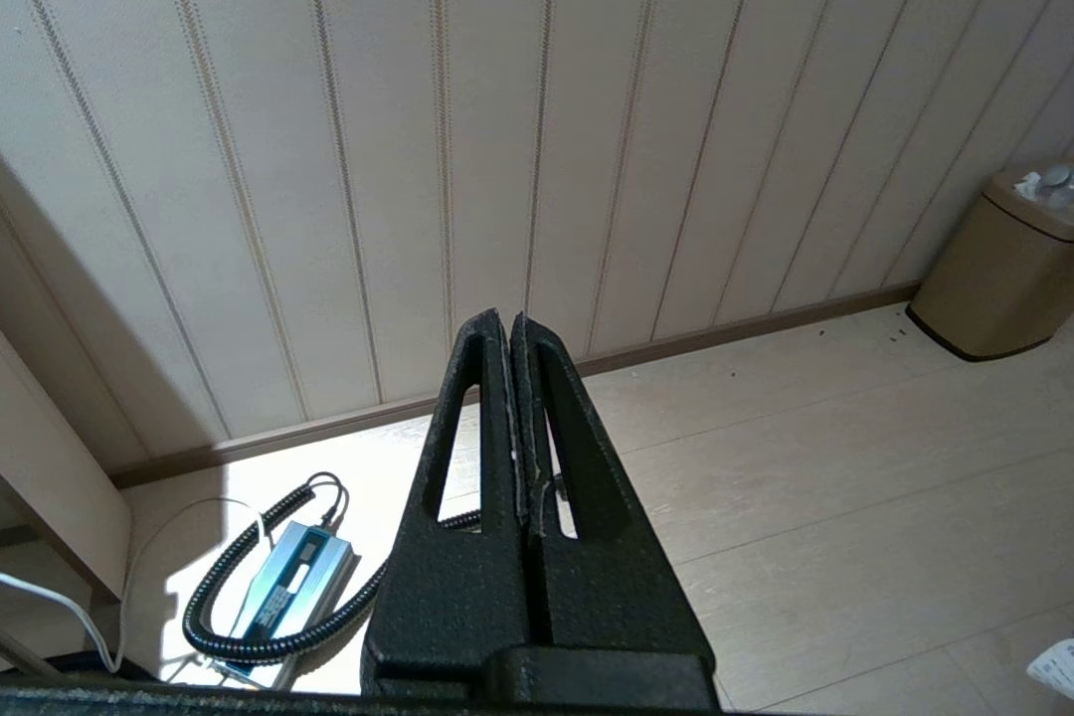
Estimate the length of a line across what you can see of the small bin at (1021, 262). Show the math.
True span ≈ 26.1 cm
Opposite edges: (960, 355), (1056, 210)
Apparent span = √((1056 - 960)² + (355 - 210)²) = 174 px
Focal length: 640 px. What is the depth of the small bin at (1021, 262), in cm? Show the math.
Depth = focal length · true span / apparent span = 640 · 26.1 / 174 = 96.0 cm
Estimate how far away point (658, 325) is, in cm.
101.4
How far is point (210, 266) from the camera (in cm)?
75.1
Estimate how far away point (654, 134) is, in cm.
76.1
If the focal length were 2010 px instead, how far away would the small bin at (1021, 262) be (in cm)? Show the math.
Depth = focal length · true span / apparent span = 2010 · 26.1 / 174 = 301.5 cm
